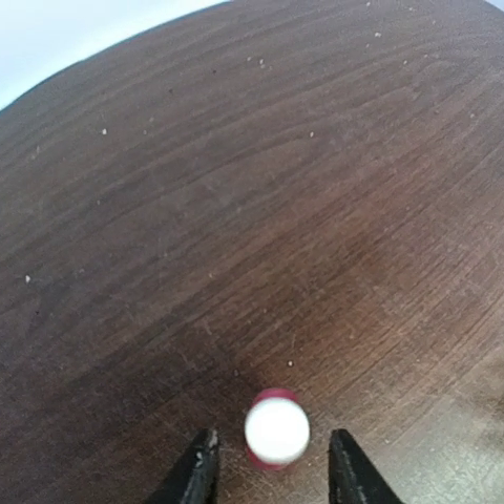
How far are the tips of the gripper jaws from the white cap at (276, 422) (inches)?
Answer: 0.9
